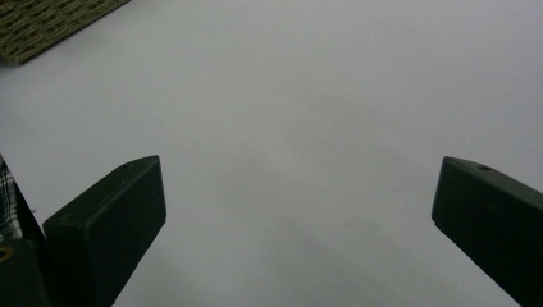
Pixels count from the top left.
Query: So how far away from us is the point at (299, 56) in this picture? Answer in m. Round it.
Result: 0.26 metres
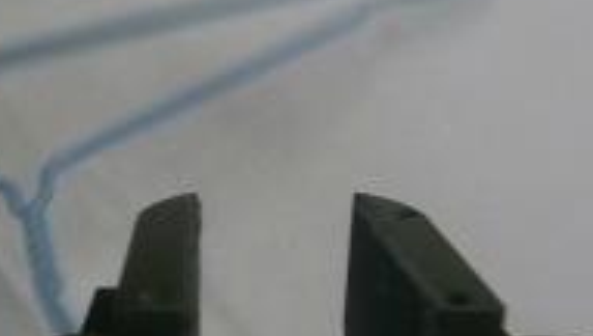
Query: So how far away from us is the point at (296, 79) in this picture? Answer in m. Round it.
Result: 0.25 metres
